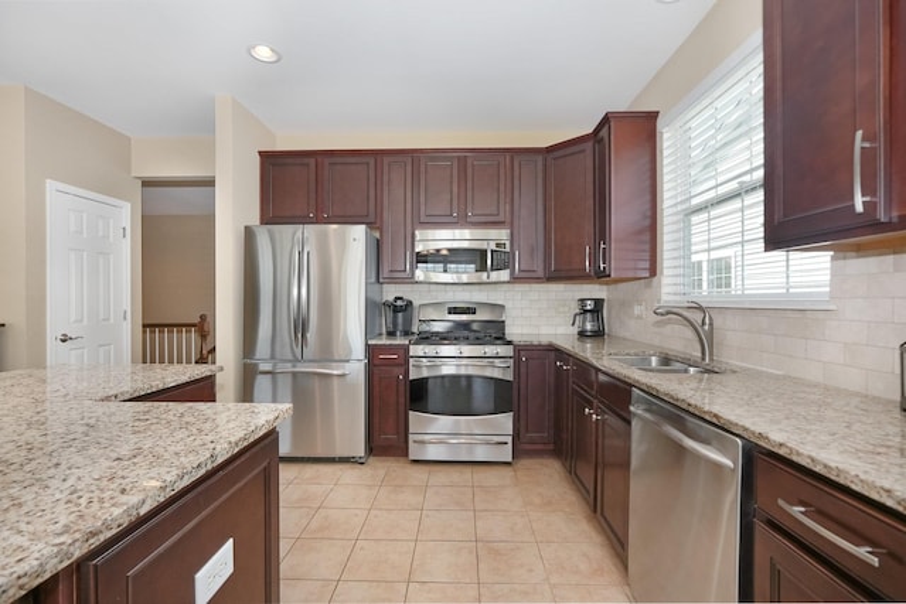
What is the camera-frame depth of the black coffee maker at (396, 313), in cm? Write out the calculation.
Edges: (398, 295), (398, 336)
Physical size across the view ~ 35.9 cm
Apparent size = 336 - 295 = 41 px
Focal length ~ 400 px
Distance from the camera = focal length * physical size / apparent size = 400 * 35.9 / 41 = 350.2 cm
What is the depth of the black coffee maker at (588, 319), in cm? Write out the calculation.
Edges: (588, 297), (588, 337)
Physical size across the view ~ 32.9 cm
Apparent size = 337 - 297 = 40 px
Distance from the camera = focal length * physical size / apparent size = 400 * 32.9 / 40 = 329.0 cm
